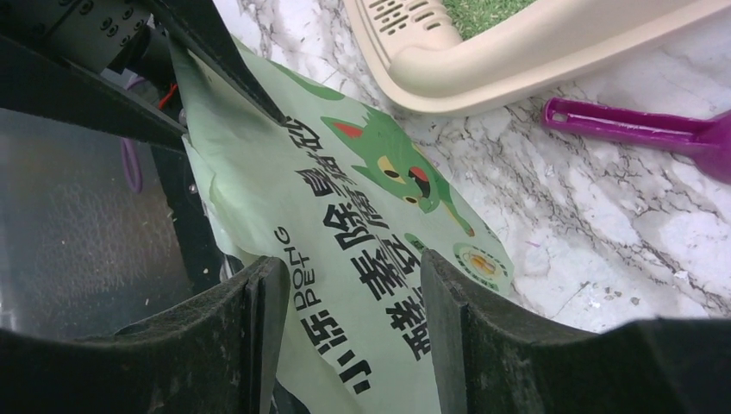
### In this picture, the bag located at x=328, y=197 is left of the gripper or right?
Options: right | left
left

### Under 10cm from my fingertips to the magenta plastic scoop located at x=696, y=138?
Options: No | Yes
No

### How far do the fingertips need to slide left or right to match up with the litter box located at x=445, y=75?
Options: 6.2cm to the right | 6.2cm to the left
6.2cm to the right

